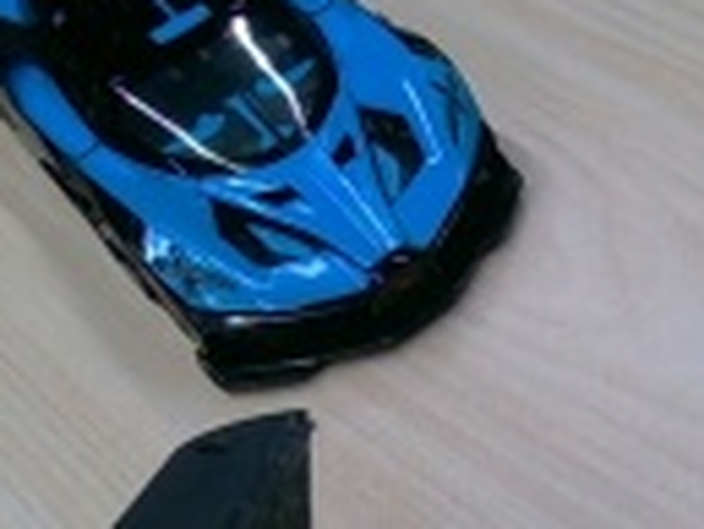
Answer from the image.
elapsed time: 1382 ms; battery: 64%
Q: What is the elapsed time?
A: 1382 ms
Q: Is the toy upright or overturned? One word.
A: Upright
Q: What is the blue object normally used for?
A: It is a toy car, used for play or display.
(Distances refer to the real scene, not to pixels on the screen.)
Q: What's the as-the-crow-flies distance from the spot at 461,139 to the spot at 690,368?
A: Approx. 5.9 cm.
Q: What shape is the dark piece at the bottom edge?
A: It is a flat-sided wedge with a slanted, curved left edge and a straight right edge.
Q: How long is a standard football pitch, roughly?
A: About 105 metres
Q: How far is the spot at 182,346 from the car @ 215,95?
A: Approx. 4.7 cm.
